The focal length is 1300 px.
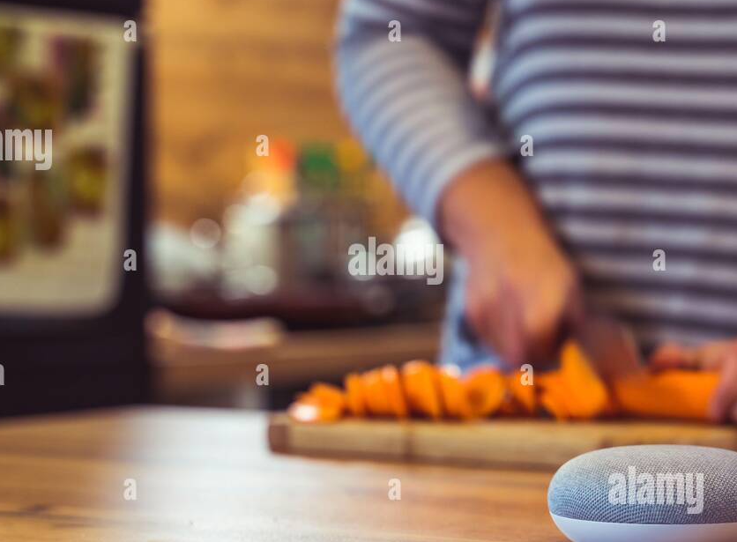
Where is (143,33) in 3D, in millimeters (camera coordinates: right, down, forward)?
(-354, -374, 2061)

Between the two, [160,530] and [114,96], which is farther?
[114,96]

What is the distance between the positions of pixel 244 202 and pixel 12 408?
146 centimetres

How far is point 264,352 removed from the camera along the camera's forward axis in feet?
6.96

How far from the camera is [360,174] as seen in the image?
11.0ft

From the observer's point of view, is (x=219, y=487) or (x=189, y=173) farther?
(x=189, y=173)

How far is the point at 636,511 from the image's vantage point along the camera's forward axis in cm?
56

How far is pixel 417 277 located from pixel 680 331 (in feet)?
5.78

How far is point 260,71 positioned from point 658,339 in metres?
2.44

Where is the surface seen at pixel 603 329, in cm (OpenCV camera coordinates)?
(20, 5, 109)

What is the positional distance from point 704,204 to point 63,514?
2.21 feet

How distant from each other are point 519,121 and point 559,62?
81mm

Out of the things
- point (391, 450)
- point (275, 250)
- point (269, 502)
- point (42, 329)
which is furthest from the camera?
point (275, 250)

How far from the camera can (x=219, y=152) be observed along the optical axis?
3384 millimetres

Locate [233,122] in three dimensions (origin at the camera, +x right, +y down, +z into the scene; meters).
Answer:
(-0.36, -0.39, 3.43)

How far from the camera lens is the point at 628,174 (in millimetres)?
1170

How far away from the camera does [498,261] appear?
1.07 m

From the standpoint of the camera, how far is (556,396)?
94 centimetres

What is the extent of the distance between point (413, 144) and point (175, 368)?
3.30 ft

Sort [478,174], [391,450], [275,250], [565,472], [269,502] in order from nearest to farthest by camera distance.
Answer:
[565,472] → [269,502] → [391,450] → [478,174] → [275,250]

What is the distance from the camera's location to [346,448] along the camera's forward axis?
3.15 feet

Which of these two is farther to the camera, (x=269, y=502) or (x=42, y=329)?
(x=42, y=329)

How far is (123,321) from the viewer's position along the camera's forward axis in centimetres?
203
